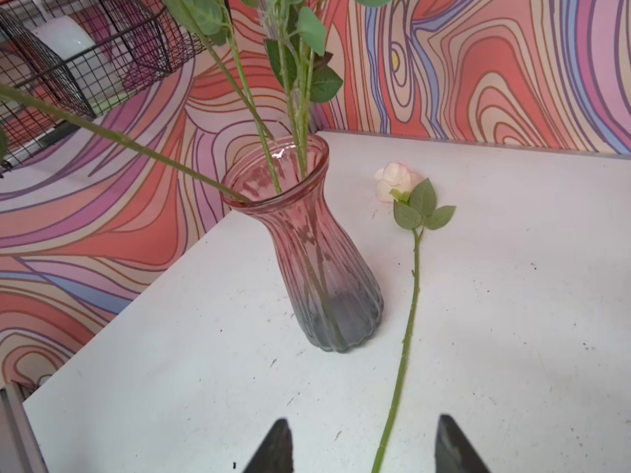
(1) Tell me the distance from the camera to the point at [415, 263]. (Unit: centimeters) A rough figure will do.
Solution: 44 centimeters
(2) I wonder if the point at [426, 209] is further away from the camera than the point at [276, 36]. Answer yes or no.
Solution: yes
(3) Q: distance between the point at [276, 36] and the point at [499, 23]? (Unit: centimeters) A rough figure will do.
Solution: 41 centimeters
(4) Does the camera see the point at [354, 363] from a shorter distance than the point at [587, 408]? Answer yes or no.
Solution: no
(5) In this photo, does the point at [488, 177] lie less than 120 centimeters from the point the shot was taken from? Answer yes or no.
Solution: yes
